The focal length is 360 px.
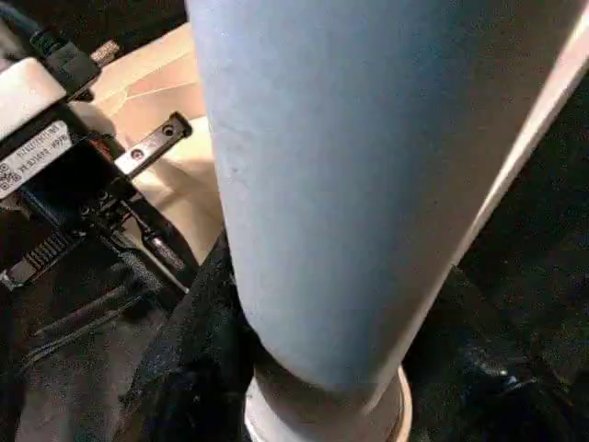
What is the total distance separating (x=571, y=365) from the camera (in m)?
0.19

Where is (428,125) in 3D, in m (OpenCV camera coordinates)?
(0.015, -0.011, 0.041)

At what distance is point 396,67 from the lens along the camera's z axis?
37mm

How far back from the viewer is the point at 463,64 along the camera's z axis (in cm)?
3.7

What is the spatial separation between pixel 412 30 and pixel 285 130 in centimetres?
1.8

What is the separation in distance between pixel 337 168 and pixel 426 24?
18 millimetres

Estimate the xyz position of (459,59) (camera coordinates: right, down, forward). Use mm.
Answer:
(17, -17, 37)

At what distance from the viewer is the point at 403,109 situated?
0.04 metres

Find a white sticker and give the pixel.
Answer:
(33, 152)

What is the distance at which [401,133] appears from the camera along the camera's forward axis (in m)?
0.04

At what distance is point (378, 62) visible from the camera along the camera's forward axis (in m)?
0.04

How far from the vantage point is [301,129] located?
4.4 cm

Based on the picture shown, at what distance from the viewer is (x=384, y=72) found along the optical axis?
0.124ft
